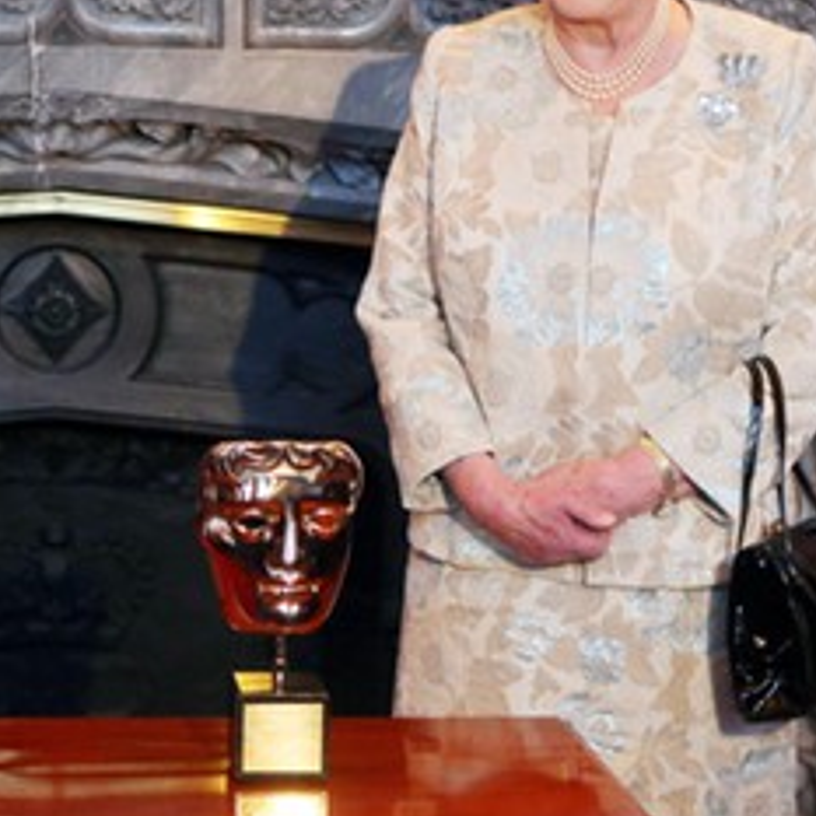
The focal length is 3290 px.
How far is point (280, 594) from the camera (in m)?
2.38
